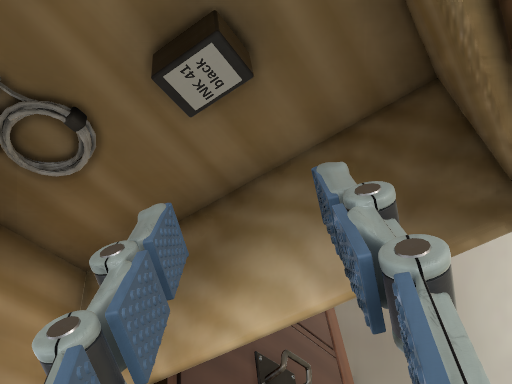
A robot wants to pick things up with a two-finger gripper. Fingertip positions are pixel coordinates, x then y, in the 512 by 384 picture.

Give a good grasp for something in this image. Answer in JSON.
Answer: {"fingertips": [[159, 19], [248, 86]]}

